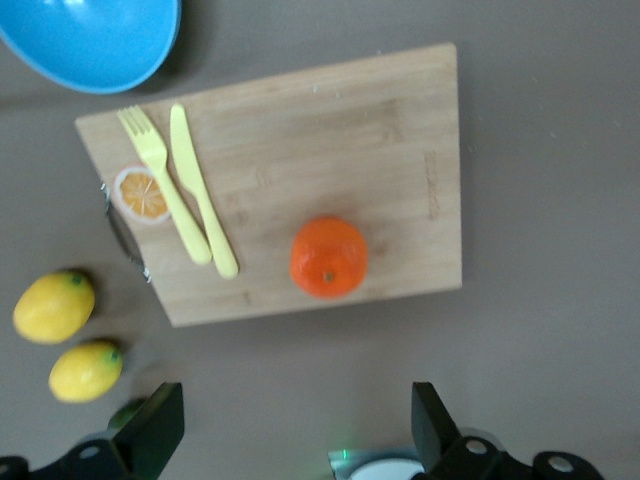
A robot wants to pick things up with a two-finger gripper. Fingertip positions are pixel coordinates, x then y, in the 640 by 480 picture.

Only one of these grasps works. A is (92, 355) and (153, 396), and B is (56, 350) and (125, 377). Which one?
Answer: B

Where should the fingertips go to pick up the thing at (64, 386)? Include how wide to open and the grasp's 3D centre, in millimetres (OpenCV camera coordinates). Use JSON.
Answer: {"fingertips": [[54, 348], [121, 388]], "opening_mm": 90, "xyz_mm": [-281, 149, 461]}

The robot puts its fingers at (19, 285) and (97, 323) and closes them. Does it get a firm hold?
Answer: Yes

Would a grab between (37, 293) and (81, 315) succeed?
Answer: No

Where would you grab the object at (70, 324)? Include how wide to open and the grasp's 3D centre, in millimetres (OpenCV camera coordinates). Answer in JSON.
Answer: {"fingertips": [[24, 277], [96, 326]], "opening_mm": 87, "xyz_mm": [-282, 63, 415]}

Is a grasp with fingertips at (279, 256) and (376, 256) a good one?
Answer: Yes

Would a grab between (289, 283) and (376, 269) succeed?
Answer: Yes

